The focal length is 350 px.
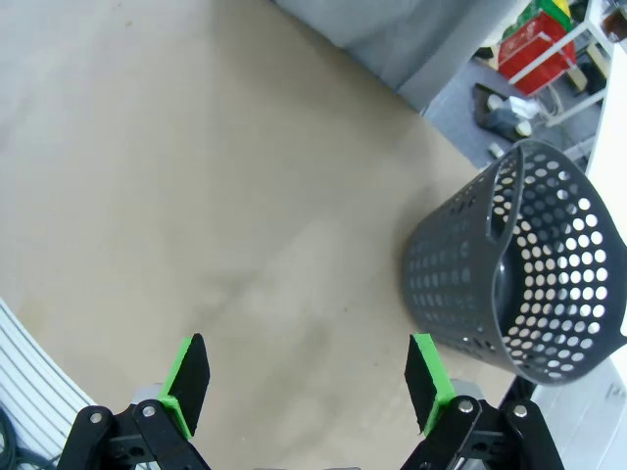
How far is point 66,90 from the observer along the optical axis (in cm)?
39.1

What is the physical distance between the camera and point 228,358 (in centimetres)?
39.9

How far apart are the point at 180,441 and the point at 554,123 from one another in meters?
2.454

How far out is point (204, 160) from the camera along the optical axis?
0.425 metres

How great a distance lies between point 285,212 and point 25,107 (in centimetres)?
43.0

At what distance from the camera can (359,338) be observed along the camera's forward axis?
1.439 ft

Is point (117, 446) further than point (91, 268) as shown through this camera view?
No

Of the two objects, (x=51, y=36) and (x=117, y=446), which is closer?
(x=117, y=446)

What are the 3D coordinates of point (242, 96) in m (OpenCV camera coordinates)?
(-0.096, -0.205, 0.449)

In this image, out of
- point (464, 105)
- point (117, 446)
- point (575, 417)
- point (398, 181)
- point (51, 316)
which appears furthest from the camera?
point (464, 105)

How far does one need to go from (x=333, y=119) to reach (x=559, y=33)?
1918 millimetres

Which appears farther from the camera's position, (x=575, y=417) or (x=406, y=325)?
(x=575, y=417)

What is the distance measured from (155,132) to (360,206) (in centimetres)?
28.7

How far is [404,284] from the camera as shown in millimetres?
450

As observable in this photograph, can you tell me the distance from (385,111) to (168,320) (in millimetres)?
413

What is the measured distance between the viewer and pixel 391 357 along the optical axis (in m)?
0.445

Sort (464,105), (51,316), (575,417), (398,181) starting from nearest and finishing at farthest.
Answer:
(51,316) < (398,181) < (575,417) < (464,105)

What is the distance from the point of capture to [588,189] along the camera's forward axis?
32.0cm

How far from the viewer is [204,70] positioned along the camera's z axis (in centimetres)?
44.2

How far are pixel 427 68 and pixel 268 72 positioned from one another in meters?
0.221

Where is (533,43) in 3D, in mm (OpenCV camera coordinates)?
(1233, -1140, 1488)

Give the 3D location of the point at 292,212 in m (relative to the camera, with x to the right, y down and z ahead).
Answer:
(-0.026, -0.042, 0.442)

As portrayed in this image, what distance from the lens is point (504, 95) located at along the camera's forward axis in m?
1.772
